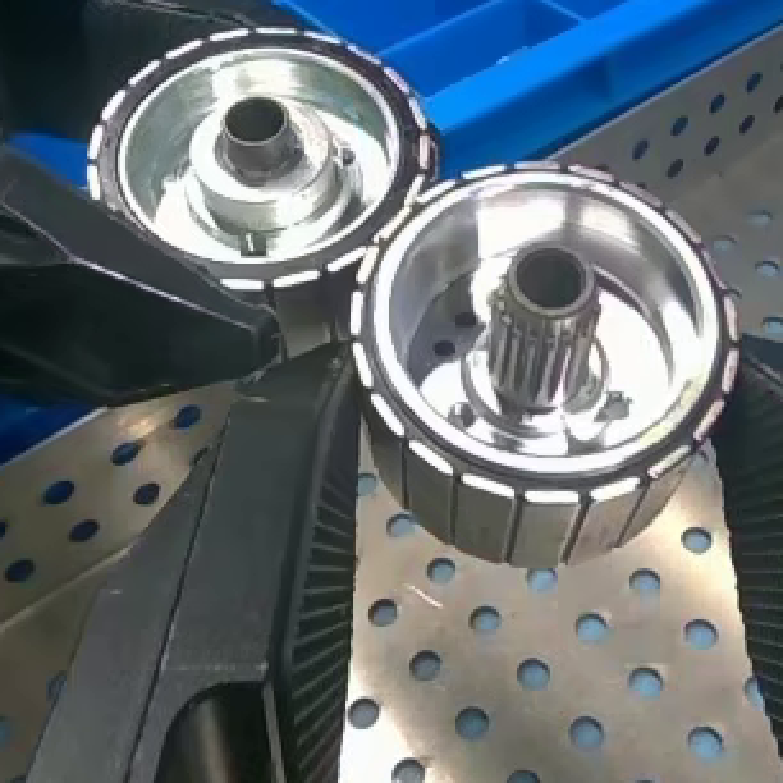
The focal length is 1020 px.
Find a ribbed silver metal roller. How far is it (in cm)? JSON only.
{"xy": [541, 318], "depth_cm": 9.0}
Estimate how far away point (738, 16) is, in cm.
29.3
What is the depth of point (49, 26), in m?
0.16
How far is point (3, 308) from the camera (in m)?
0.10
